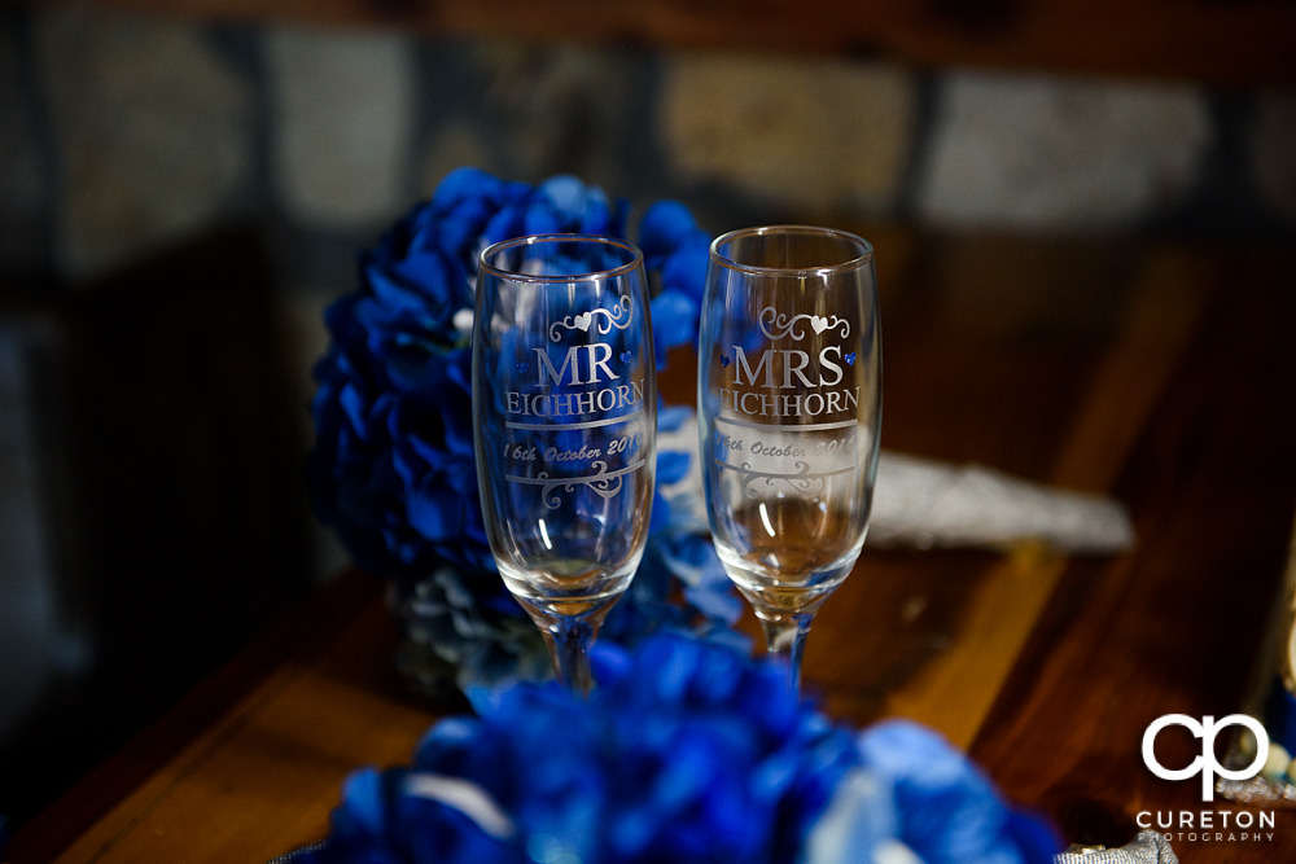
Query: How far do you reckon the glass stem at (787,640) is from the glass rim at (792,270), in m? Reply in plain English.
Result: distance from the glass stem at (787,640) to the glass rim at (792,270) is roughly 0.12 metres
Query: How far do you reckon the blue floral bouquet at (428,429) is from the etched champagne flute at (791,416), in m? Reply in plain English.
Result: distance from the blue floral bouquet at (428,429) to the etched champagne flute at (791,416) is roughly 0.16 metres
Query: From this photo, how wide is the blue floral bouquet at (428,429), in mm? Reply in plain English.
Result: Measured across, the blue floral bouquet at (428,429) comes to 188 millimetres.
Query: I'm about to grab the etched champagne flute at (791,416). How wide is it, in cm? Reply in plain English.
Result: Edge to edge, the etched champagne flute at (791,416) spans 6 centimetres.
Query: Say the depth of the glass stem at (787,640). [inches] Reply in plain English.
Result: In camera coordinates, the glass stem at (787,640) has a depth of 24 inches.
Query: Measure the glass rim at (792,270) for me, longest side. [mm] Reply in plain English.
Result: The object referred to as the glass rim at (792,270) is roughly 50 millimetres long.
